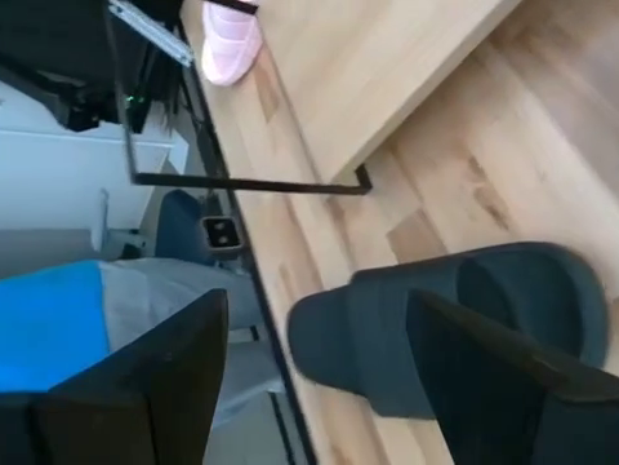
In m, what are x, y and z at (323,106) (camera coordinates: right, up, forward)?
(0.009, 0.092, 0.309)

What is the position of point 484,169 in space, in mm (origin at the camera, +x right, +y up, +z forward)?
(105, 38, 259)

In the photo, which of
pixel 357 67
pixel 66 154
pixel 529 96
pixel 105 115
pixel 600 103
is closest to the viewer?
pixel 600 103

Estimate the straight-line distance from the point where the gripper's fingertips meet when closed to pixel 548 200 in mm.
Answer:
176

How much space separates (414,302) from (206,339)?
51mm

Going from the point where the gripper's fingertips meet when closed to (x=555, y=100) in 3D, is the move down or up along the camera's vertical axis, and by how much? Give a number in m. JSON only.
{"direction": "up", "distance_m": 0.089}

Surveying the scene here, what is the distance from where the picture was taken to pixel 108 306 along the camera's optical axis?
70.6cm

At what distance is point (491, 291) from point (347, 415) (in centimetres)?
19.8

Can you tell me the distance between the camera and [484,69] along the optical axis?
25.8cm

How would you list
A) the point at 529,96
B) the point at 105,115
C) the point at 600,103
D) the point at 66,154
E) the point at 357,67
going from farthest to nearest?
the point at 66,154
the point at 105,115
the point at 357,67
the point at 529,96
the point at 600,103

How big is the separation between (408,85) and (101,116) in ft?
2.44

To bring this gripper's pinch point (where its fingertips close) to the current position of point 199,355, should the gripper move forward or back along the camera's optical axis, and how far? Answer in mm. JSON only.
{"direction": "back", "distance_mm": 33}

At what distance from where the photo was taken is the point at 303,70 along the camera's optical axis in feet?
1.07

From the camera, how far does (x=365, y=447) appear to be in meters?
0.34

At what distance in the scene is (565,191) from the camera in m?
0.22

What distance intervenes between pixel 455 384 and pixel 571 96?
0.20 meters

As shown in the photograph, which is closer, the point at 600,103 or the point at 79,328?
the point at 600,103

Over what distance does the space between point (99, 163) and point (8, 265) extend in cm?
114.7

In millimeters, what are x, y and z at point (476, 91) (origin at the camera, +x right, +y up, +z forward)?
(102, 87, 262)

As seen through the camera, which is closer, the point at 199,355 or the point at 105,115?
the point at 199,355

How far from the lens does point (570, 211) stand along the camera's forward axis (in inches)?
8.73

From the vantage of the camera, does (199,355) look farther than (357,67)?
No

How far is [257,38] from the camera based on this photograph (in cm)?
45.5

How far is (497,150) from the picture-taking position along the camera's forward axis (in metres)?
0.25

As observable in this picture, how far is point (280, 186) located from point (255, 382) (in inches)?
21.47

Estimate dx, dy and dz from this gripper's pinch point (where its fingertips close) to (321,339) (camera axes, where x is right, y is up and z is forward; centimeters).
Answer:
(0.5, -6.2, 21.0)

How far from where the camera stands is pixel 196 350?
0.07 m
